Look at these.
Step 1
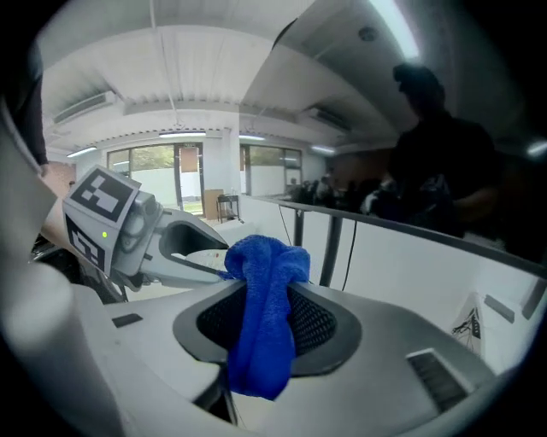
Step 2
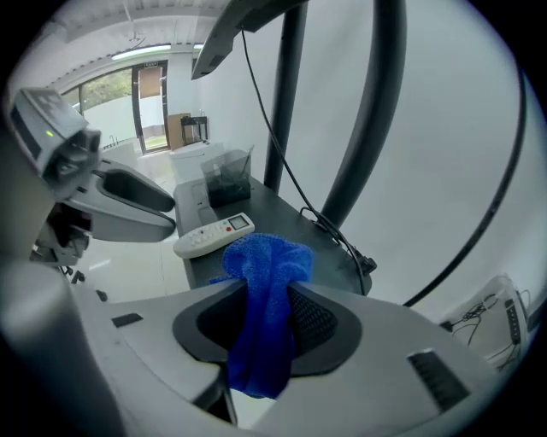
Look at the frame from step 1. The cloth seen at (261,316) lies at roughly 8 centimetres from the camera.
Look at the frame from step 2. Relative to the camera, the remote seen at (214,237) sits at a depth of 18 centimetres.
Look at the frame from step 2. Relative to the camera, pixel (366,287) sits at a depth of 15 centimetres.
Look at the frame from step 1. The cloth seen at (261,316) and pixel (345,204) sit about 26 centimetres from each other.
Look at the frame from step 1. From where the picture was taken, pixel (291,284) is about 9 centimetres away.
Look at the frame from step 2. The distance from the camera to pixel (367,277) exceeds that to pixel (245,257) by 6 centimetres.
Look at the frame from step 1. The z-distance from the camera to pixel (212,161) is 390 centimetres.
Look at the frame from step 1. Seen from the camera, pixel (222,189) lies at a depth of 412 centimetres.
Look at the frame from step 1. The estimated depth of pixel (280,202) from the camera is 50 centimetres.
